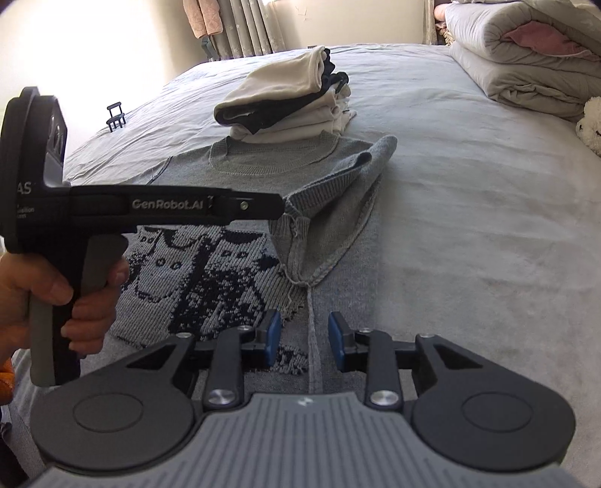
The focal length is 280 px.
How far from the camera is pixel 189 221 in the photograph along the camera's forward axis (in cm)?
13.4

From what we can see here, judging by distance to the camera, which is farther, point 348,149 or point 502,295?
point 348,149

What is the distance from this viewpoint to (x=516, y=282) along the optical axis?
0.175 meters

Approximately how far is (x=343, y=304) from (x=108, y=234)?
0.533 ft

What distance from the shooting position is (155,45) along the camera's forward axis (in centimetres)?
160.6

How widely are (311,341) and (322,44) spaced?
2518 millimetres

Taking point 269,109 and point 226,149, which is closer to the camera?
point 269,109

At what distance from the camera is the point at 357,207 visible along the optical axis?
0.245 m

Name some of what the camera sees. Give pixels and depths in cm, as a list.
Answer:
- sweater [240,176]: 34.1 cm

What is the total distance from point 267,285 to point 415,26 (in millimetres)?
2382

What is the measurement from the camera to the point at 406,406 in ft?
0.178

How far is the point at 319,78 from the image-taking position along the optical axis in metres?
0.332

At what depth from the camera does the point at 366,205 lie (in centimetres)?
25.1

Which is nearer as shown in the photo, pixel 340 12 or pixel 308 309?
pixel 308 309

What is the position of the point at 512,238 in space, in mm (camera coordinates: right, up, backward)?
(190, 9, -202)

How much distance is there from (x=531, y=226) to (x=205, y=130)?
570 mm

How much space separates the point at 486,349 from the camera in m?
0.149

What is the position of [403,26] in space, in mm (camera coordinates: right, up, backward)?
(792, 1752, -1567)
